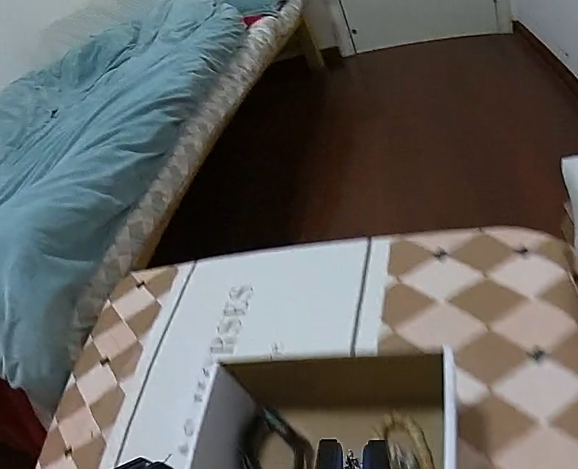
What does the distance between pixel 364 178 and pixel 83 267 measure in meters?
0.97

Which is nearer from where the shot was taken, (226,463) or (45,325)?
(226,463)

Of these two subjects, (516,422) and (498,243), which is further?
(498,243)

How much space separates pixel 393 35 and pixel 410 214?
1.51 meters

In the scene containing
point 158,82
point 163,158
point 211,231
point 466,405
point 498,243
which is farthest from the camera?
point 211,231

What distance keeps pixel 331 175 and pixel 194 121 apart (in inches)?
23.12

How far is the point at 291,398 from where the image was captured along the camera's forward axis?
13.72 inches

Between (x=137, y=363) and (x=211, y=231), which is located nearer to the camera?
(x=137, y=363)

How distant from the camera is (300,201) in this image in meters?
1.42

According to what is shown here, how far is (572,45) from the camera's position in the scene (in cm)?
131.9

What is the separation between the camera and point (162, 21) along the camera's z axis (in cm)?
166.1

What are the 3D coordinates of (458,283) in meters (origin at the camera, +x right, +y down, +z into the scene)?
(0.158, 0.043, 0.396)

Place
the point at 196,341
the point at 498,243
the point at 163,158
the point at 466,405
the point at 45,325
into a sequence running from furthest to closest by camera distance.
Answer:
1. the point at 163,158
2. the point at 45,325
3. the point at 196,341
4. the point at 498,243
5. the point at 466,405

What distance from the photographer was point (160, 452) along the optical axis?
37.3 cm

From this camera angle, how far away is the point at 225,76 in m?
1.22

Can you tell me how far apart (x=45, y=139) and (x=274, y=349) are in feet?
3.82

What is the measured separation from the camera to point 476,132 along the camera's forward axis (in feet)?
4.62

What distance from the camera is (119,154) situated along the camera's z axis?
2.481 ft

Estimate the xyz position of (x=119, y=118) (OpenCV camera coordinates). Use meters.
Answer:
(-0.343, -0.248, 0.840)

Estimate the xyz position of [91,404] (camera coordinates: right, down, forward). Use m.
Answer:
(-0.236, 0.182, 0.455)

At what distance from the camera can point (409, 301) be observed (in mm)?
400

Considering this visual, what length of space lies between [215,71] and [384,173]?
0.61 m

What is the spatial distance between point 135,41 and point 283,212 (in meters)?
1.12
